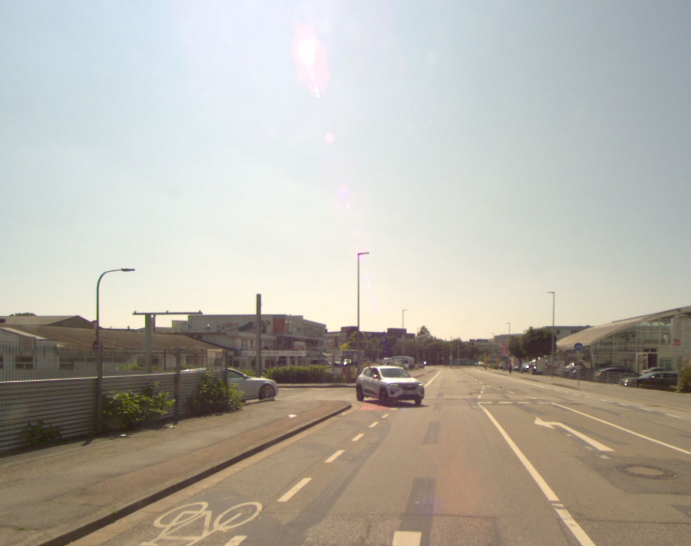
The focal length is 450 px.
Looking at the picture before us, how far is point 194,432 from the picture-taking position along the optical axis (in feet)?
32.3

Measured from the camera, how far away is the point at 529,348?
59790mm

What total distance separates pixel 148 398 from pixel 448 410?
1081cm

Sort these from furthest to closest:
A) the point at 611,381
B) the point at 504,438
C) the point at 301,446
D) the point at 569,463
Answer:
the point at 611,381, the point at 504,438, the point at 301,446, the point at 569,463

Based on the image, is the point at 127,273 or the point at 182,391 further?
the point at 127,273

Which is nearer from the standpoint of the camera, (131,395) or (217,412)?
(131,395)

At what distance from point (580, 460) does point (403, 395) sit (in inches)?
348

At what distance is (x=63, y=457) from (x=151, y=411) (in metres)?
2.47

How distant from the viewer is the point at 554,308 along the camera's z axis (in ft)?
155

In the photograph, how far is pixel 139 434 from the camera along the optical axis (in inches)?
370

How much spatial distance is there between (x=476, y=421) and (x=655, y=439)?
4.69 metres

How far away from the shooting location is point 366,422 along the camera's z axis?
12.3 meters

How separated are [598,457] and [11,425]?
32.0 ft

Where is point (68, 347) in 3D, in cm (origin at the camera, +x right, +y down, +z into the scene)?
(-2302, 655, 4033)

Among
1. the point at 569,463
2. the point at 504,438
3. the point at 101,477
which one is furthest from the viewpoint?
the point at 504,438

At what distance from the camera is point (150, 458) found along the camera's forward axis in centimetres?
796

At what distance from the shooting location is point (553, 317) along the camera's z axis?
4708cm

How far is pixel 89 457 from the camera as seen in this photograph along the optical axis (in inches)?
289

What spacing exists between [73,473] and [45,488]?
715 mm

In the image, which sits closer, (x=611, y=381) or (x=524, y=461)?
(x=524, y=461)

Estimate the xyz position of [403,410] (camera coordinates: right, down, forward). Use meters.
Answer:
(2.07, 4.79, 15.20)

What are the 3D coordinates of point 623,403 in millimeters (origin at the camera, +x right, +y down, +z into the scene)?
(13912, 6312, 20549)

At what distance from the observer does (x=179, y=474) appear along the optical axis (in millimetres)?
6607
